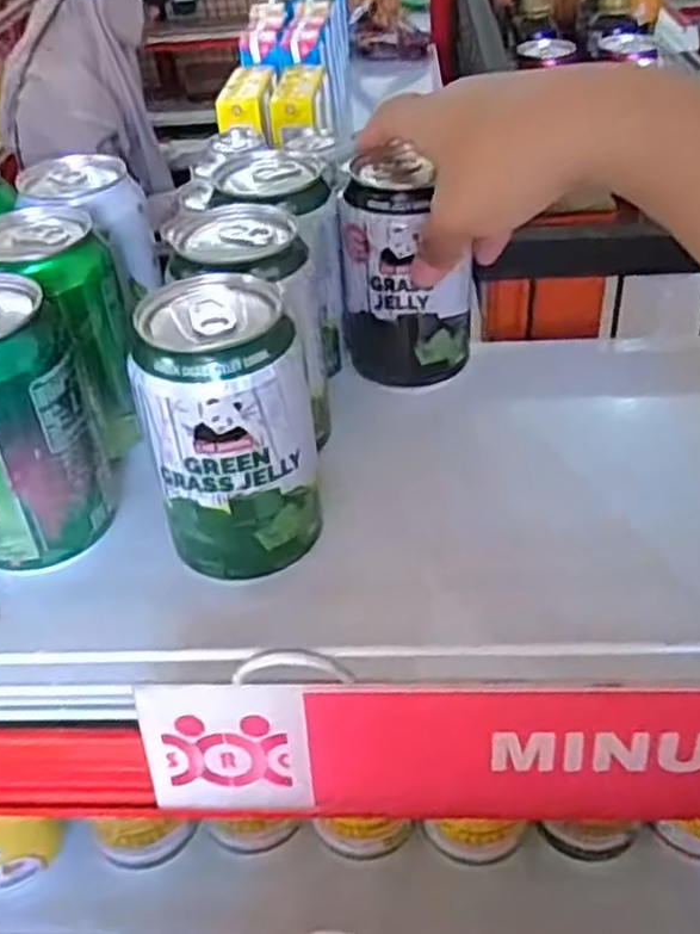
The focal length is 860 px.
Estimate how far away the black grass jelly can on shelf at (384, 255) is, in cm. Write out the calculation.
Opposite edges: (401, 143), (413, 388)
Actual size: about 12.4 cm
Apparent size = sqrt((413 - 401)^2 + (388 - 143)^2) = 245 px
Distance from the camera = focal length * actual size / apparent size = 860 * 12.4 / 245 = 43.5 cm
